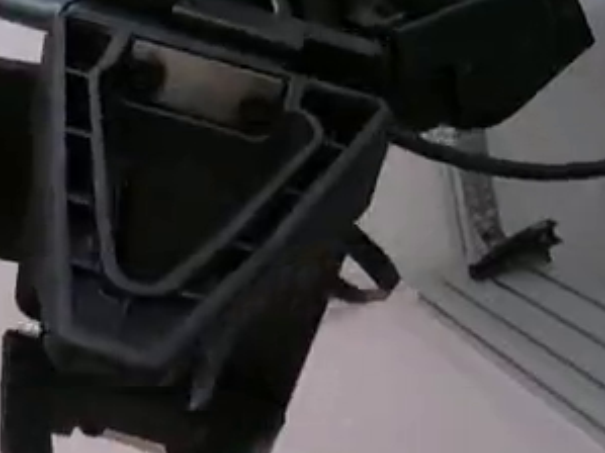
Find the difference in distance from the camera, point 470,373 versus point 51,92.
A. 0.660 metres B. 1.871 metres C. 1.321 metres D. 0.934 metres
A. 0.660 metres
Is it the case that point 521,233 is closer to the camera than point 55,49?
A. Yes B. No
B. No
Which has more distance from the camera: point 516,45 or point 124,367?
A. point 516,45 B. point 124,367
A. point 516,45
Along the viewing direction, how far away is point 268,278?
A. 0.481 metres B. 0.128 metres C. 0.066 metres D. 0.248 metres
B. 0.128 metres
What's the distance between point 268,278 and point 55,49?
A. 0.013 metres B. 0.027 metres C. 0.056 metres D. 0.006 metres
C. 0.056 metres
